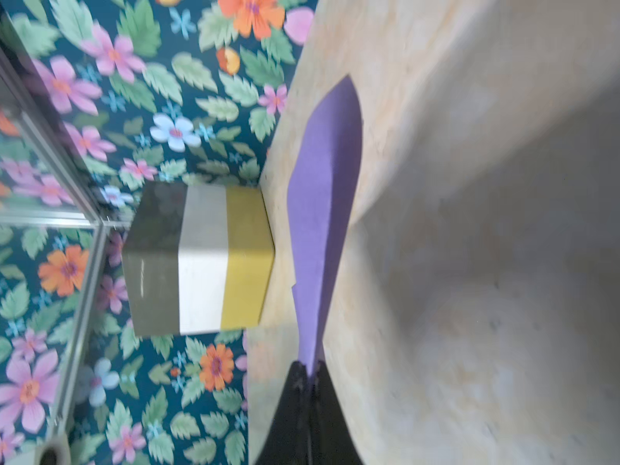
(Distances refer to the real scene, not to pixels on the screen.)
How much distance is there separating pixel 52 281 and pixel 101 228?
0.152m

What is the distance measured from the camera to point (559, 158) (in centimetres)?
9.4

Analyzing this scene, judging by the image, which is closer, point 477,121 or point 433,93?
point 477,121

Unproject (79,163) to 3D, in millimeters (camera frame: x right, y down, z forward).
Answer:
(-473, -132, 511)

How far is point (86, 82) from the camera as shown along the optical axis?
15.03 inches

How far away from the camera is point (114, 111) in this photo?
427 mm

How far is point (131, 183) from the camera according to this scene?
57.0 centimetres

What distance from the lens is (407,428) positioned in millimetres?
150

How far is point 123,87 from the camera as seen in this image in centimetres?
39.6

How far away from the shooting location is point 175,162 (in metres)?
0.531

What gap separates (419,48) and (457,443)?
19.5cm

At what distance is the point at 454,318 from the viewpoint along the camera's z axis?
12.7 cm

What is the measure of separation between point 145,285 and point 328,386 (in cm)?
39.0

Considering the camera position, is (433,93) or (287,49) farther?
(287,49)

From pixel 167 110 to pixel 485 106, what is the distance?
47.3 cm

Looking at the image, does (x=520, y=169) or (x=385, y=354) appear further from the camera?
(x=385, y=354)

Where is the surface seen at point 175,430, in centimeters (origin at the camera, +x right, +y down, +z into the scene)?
(-31.3, 42.7, 60.0)
